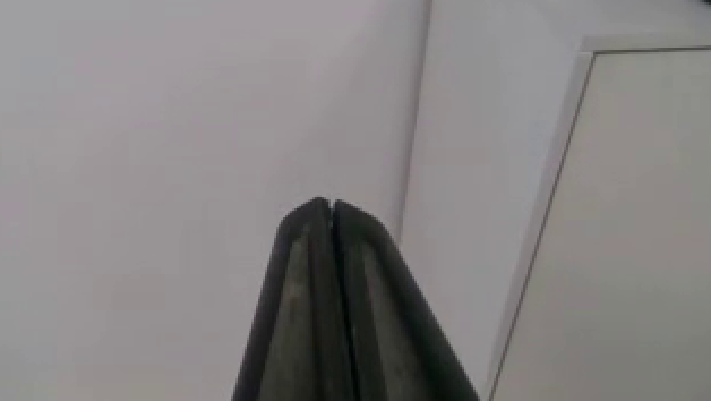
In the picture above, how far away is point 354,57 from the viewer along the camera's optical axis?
0.76 m

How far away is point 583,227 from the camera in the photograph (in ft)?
1.81

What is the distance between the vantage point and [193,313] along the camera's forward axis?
95.6 cm

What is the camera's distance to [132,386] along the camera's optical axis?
1032mm

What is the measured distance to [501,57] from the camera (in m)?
0.57

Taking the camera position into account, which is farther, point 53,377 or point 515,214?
point 53,377

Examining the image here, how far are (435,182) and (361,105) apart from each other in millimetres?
118

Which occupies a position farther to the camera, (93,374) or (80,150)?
(93,374)

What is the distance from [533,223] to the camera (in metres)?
0.54

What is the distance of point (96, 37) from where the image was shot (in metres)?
0.69

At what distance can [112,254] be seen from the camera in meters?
0.86

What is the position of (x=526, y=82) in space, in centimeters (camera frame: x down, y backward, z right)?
(-8.0, -53.2, 11.5)

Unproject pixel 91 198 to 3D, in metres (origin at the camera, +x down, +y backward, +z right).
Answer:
(-0.003, -0.807, -0.296)

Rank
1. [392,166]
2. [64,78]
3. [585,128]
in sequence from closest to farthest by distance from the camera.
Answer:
[585,128] → [64,78] → [392,166]

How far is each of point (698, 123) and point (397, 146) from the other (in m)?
0.38

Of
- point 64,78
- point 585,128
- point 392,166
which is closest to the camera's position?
point 585,128

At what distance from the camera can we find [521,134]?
0.54 metres

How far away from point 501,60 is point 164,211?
438mm

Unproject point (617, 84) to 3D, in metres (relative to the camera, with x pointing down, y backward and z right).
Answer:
(-0.069, -0.478, 0.158)

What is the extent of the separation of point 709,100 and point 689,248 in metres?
0.14

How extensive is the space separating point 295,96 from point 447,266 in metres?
0.23

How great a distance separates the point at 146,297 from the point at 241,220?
0.17 m

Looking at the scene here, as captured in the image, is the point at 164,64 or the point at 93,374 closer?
the point at 164,64
